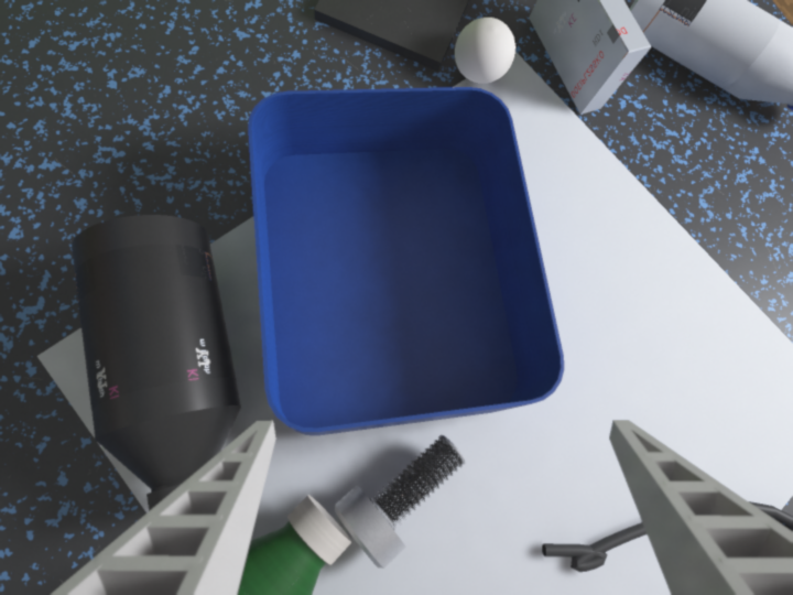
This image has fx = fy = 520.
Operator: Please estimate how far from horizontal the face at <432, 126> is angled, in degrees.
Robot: 90
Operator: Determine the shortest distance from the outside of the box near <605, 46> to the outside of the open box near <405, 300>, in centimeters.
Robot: 9.1
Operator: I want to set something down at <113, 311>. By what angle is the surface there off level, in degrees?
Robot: 16
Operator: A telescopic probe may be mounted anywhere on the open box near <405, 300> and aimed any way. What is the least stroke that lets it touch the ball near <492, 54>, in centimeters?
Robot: 4.6
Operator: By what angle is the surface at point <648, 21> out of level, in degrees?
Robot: 86
